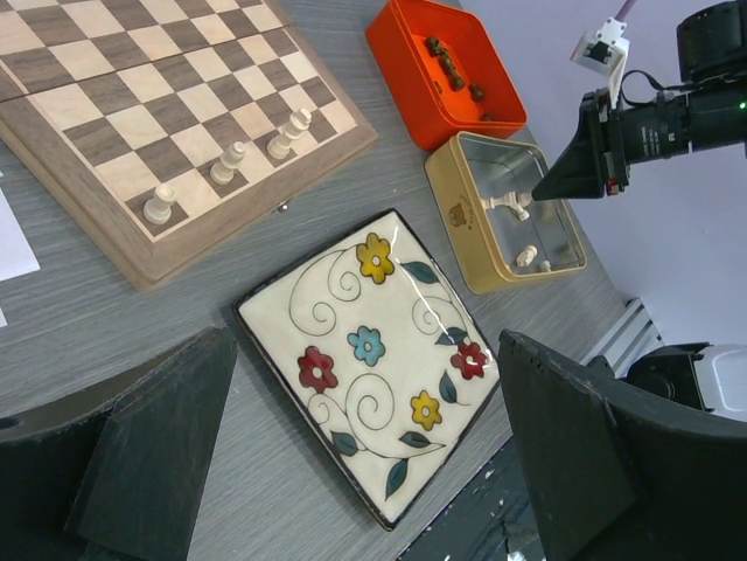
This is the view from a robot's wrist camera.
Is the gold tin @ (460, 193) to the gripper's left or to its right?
right
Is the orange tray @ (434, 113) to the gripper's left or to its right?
right
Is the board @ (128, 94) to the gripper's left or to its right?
left
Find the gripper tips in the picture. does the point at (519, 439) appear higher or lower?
lower
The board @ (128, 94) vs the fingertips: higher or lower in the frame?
higher
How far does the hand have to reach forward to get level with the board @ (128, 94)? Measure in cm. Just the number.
23.9
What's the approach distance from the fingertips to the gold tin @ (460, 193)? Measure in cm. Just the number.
32.4
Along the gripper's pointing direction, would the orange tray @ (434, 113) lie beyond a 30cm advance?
yes
